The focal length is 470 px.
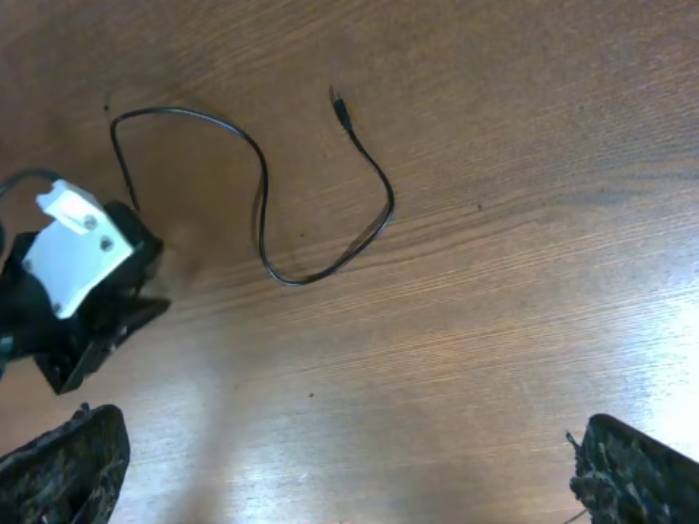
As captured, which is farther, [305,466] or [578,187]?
[305,466]

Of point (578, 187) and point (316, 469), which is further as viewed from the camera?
point (316, 469)

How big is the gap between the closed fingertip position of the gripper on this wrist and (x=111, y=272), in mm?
258

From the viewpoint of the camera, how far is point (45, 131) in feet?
1.36

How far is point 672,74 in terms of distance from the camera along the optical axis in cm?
28.2

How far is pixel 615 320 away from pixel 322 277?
0.718 ft

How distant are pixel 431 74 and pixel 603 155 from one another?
12.5 cm

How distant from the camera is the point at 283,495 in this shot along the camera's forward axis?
0.46 metres

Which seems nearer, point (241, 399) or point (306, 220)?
point (306, 220)

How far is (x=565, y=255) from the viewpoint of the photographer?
32.8cm

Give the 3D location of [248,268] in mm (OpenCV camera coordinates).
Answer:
(-84, 5, 398)

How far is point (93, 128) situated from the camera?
400 millimetres

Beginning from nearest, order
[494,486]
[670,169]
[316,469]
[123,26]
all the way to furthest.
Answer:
[670,169] → [123,26] → [494,486] → [316,469]

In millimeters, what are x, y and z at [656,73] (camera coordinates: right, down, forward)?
(189, -116, 284)

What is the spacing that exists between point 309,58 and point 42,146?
0.851 ft

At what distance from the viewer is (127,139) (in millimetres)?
395

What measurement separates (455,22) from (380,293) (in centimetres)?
19.8

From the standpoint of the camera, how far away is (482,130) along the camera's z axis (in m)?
0.32

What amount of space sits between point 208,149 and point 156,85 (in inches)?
2.55

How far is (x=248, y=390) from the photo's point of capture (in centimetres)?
43.5

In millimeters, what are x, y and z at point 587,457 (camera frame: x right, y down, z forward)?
(47, 39, 92)

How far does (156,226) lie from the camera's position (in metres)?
0.41

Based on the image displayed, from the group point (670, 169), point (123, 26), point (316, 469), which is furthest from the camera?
point (316, 469)

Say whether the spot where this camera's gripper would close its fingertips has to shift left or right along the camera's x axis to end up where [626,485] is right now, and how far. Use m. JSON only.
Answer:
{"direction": "right", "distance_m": 0.045}

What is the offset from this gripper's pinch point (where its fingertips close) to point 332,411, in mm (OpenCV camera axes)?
(-16, 97, 322)

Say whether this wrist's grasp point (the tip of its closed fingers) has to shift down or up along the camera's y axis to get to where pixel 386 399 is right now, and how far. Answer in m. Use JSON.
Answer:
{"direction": "down", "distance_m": 0.082}
